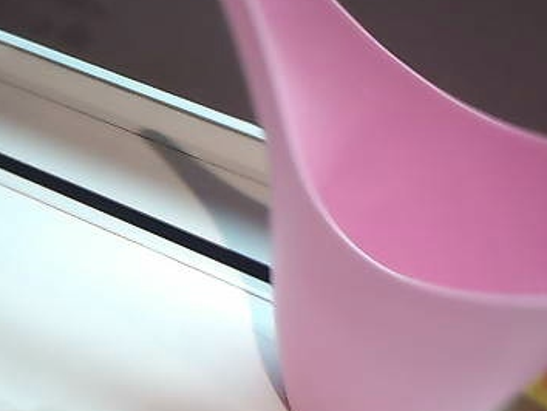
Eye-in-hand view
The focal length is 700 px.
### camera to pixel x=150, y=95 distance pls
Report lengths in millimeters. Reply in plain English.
Seen from the camera, pixel x=150, y=95 lies at a depth of 633mm.

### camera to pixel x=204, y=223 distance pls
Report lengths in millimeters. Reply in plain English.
Seen from the camera, pixel x=204, y=223 lies at a depth of 533mm.

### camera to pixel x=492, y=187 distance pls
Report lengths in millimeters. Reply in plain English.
Seen from the camera, pixel x=492, y=187 lies at a depth of 349mm.

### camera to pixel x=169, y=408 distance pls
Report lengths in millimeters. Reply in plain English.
Seen from the camera, pixel x=169, y=408 lies at a depth of 416mm.

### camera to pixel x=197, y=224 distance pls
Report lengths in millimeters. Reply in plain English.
Seen from the camera, pixel x=197, y=224 lies at a depth of 530mm.

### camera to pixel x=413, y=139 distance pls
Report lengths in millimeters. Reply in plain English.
Seen from the camera, pixel x=413, y=139 lies at a depth of 353mm.

